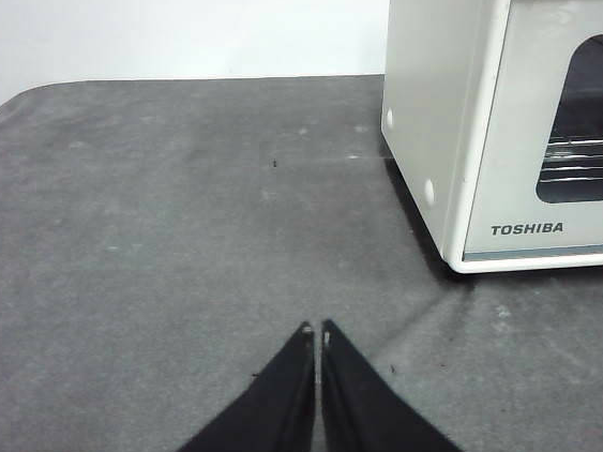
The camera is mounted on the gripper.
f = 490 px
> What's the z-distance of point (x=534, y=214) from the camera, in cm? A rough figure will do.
I'd estimate 27 cm.
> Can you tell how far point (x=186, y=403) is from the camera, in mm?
Estimated at 247 mm.
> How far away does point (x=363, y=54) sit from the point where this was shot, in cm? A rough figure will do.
I'd say 69 cm.
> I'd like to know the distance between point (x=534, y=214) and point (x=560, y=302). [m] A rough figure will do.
About 0.07 m, straight-line.
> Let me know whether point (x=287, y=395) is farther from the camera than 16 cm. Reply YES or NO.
NO
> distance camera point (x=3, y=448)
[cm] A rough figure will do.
Approximately 23 cm.
